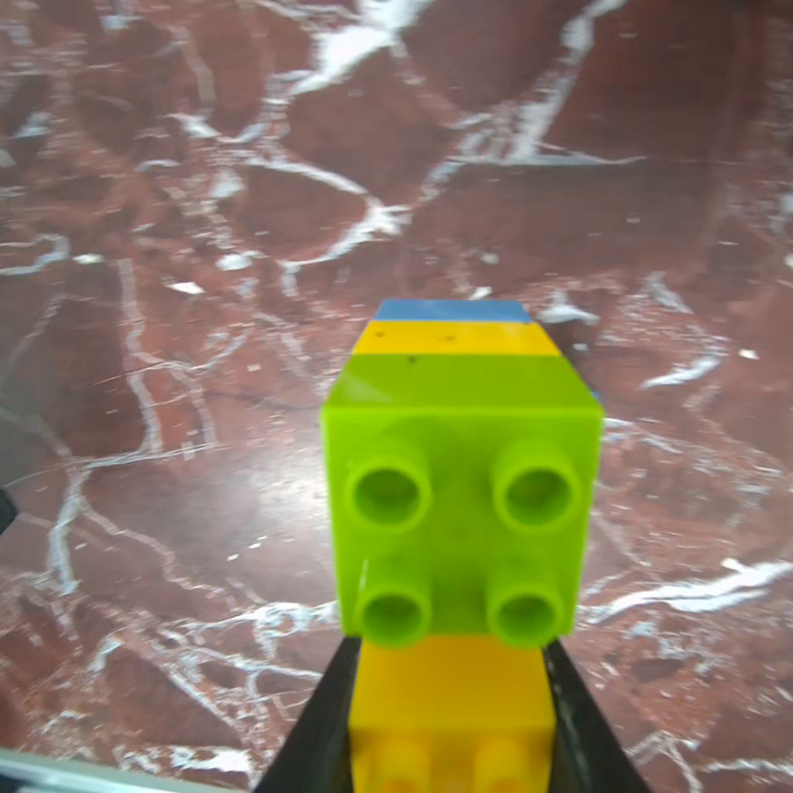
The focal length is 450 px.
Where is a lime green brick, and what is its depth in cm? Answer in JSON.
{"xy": [459, 439], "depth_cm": 5.7}
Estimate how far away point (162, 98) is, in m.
0.20
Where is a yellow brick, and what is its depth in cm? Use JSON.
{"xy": [451, 722], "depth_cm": 6.5}
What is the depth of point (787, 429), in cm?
20.9
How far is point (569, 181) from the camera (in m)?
0.19
